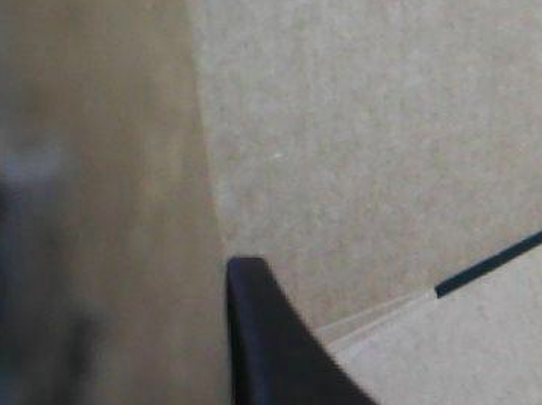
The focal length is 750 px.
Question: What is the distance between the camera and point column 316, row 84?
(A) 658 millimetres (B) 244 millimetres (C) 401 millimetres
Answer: (B) 244 millimetres

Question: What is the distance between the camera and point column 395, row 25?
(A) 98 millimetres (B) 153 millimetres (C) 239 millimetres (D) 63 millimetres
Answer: (C) 239 millimetres

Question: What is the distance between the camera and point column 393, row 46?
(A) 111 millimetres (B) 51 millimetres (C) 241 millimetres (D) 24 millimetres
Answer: (C) 241 millimetres

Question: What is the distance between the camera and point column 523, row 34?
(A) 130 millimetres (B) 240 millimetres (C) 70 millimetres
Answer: (B) 240 millimetres

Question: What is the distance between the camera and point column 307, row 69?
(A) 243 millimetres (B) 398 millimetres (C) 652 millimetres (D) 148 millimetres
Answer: (A) 243 millimetres

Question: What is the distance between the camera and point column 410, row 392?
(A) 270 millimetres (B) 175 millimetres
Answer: (A) 270 millimetres

